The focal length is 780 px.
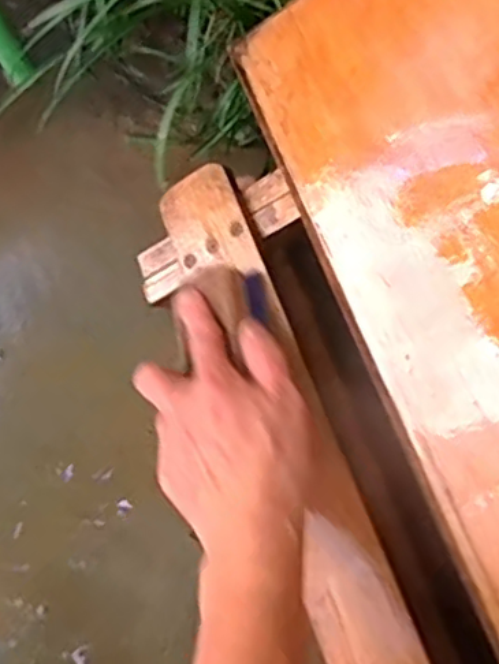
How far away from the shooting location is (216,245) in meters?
0.53

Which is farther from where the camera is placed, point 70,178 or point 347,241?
point 70,178

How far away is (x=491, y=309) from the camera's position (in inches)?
17.32

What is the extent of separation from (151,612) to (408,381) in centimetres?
24.3

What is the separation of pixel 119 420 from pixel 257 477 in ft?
0.62

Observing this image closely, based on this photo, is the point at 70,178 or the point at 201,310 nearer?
the point at 201,310

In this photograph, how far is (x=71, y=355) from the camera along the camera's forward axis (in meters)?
0.59

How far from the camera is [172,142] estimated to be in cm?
62.3

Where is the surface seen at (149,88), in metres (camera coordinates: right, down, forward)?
(-0.084, -0.206, 0.632)

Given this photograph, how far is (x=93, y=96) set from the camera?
633 mm

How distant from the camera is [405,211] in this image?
465 millimetres

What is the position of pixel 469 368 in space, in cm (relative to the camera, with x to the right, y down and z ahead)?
(12.2, 1.8, 44.2)

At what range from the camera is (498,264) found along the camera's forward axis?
439mm

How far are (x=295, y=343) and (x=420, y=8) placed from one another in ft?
0.74

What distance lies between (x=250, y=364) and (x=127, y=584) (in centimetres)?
19.8

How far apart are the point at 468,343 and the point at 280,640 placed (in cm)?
18.4

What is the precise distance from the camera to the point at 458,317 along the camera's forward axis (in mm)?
447

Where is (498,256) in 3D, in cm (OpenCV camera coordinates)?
(14.1, -4.4, 43.9)

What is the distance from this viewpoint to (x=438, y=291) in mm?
452

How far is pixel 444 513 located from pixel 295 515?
0.304ft
